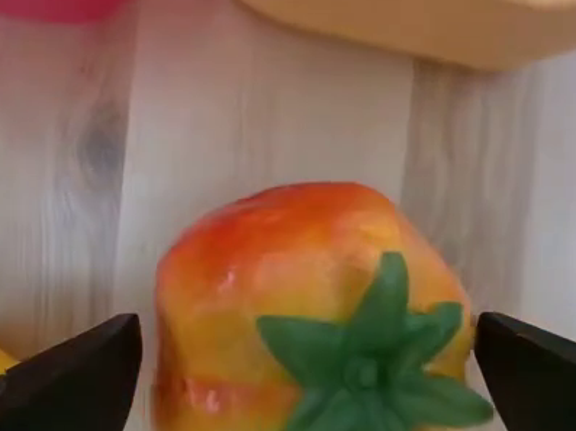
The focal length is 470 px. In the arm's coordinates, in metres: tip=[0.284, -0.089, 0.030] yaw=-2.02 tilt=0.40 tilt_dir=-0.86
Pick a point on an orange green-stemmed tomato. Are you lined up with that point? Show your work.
Orange green-stemmed tomato: at (303, 338)
Going straight down, the gripper lands at: (309, 338)
Error right in the picture ≈ -0.007 m
Error up in the picture ≈ 0.003 m
Picture right, in the arm's axes = (cos(yaw), sin(yaw)) = (cos(-2.02), sin(-2.02)) = (-0.434, -0.901)
Picture up, in the arm's axes = (-sin(yaw), cos(yaw)) = (0.901, -0.434)
Move = error right · picture right + error up · picture up = -0.007 · (-0.434, -0.901) + 0.003 · (0.901, -0.434) = (0.006, 0.005) m
New position = tip + move = (0.284, -0.089) + (0.006, 0.005) = (0.290, -0.084) m
Length of the move = √(0.006² + 0.005²) = 0.008 m
Lined up (within 0.02 m)? 0.008 < 0.02, so yes
